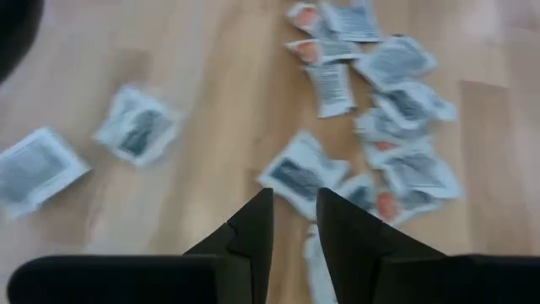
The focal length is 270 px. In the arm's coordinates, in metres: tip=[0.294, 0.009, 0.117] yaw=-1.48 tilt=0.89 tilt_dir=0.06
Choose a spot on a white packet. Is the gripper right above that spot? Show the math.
White packet: pixel (329, 75)
Going straight down, the gripper lands at: (283, 247)
Error right in the picture ≈ 0.040 m
Error up in the picture ≈ 0.132 m
Picture right, in the arm's axes = (cos(yaw), sin(yaw)) = (cos(-1.48), sin(-1.48)) = (0.091, -0.996)
Picture up, in the arm's axes = (-sin(yaw), cos(yaw)) = (0.996, 0.091)
Move = error right * picture right + error up * picture up = 0.040 * (0.091, -0.996) + 0.132 * (0.996, 0.091) = (0.135, -0.028) m
Target = tip + move = (0.294, 0.009) + (0.135, -0.028) = (0.429, -0.019) m
Distance to move = sqrt(0.135^2 + (-0.028)^2) = 0.138 m
Lined up (within 0.02 m)? 0.138 >= 0.02, so no
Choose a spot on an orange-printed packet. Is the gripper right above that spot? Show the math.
Orange-printed packet: pixel (319, 51)
Going straight down, the gripper lands at: (283, 247)
Error right in the picture ≈ 0.033 m
Error up in the picture ≈ 0.156 m
Picture right, in the arm's axes = (cos(yaw), sin(yaw)) = (cos(-1.48), sin(-1.48)) = (0.091, -0.996)
Picture up, in the arm's axes = (-sin(yaw), cos(yaw)) = (0.996, 0.091)
Move = error right * picture right + error up * picture up = 0.033 * (0.091, -0.996) + 0.156 * (0.996, 0.091) = (0.158, -0.019) m
Target = tip + move = (0.294, 0.009) + (0.158, -0.019) = (0.452, -0.010) m
Distance to move = sqrt(0.158^2 + (-0.019)^2) = 0.159 m
Lined up (within 0.02 m)? 0.159 >= 0.02, so no
